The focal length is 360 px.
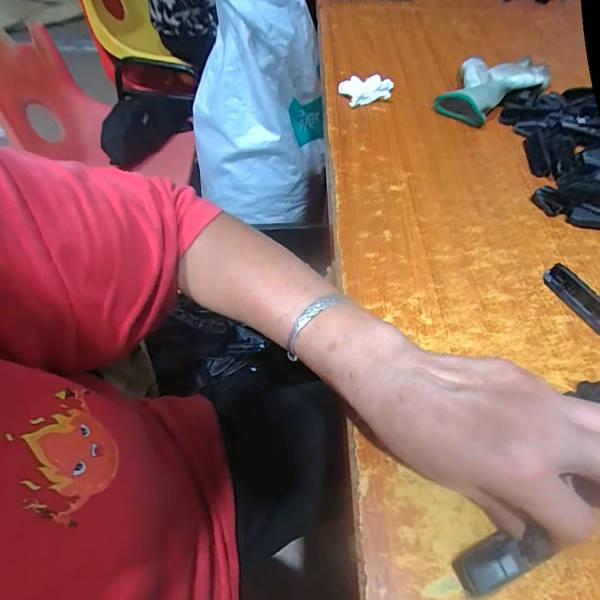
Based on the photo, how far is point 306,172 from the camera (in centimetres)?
84.0

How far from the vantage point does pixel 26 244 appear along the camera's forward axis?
0.184 meters

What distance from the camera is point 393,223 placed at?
0.383 m

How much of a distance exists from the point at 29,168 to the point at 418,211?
13.29 inches

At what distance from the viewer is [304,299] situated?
0.815ft

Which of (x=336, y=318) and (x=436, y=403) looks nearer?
(x=436, y=403)

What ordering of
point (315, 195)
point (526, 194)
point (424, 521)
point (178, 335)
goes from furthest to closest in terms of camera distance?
1. point (315, 195)
2. point (178, 335)
3. point (526, 194)
4. point (424, 521)

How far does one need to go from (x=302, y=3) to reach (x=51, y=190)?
33.92 inches

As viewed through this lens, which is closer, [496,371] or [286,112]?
[496,371]

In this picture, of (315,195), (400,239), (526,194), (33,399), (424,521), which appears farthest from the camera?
(315,195)

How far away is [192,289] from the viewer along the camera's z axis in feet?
0.937

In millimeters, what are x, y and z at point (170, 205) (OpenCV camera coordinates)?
(-96, -71, 271)

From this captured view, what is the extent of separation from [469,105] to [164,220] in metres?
0.426

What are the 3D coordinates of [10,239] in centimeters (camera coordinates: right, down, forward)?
(-14.1, -2.9, 17.8)

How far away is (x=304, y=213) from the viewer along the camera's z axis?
35.42 inches

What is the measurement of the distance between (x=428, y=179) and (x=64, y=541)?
451 millimetres

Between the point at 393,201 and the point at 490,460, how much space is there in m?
0.292

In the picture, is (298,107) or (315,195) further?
(315,195)

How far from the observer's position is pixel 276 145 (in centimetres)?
74.7

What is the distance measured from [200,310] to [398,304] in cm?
50.9

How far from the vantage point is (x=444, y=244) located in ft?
1.204

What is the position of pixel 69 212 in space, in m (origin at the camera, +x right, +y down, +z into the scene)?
(-0.130, -0.049, 0.206)

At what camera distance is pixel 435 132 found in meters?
0.488
